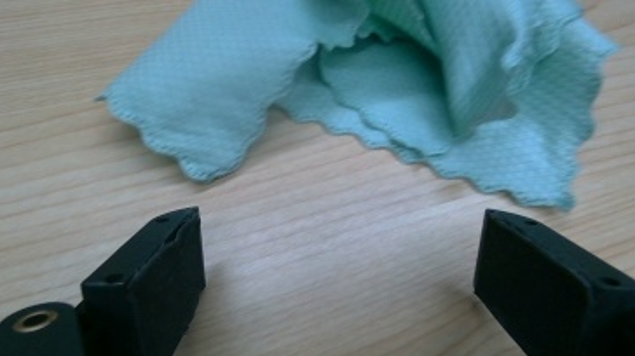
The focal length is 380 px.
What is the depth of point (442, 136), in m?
0.131
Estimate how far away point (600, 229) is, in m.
0.116
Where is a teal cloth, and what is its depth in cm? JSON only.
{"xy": [459, 81], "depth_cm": 12.1}
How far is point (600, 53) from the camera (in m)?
0.118
